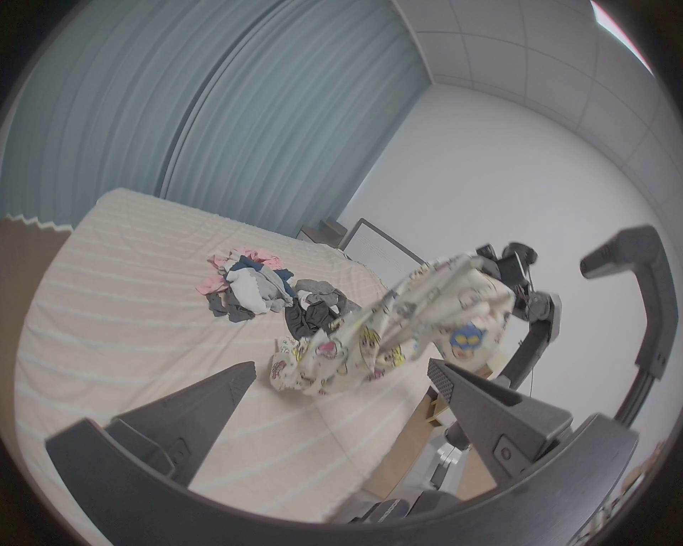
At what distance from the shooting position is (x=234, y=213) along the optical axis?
1340mm

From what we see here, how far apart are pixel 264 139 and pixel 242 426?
1593 mm

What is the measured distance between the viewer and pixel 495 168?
3.882 feet

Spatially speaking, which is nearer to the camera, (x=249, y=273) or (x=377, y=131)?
(x=249, y=273)

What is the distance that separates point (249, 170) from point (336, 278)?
1058mm

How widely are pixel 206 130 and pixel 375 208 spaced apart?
5.364ft

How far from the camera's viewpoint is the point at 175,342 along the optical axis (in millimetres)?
333

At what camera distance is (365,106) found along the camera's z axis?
1.377 m

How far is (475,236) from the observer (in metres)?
1.288

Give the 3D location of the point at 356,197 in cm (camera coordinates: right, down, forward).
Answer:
(18.7, -87.4, 204.1)

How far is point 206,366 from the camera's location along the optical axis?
34.1cm

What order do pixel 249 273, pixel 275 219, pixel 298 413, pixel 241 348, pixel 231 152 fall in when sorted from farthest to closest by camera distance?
pixel 275 219, pixel 231 152, pixel 249 273, pixel 241 348, pixel 298 413

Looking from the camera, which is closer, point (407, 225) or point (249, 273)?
point (249, 273)

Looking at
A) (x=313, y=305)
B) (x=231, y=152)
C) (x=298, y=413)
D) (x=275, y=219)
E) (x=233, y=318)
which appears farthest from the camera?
(x=275, y=219)

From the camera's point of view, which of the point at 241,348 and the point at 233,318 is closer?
the point at 241,348

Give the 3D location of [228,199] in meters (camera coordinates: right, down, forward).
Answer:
(-0.870, -0.571, 1.237)

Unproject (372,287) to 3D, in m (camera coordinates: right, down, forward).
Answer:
(0.241, 0.109, 1.372)

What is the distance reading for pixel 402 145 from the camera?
5.703 feet

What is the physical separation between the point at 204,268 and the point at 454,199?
183.3 cm

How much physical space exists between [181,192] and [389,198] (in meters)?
1.821

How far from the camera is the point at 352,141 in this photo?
159.1cm

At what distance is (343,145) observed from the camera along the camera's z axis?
1.564m

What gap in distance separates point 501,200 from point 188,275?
80.90 inches
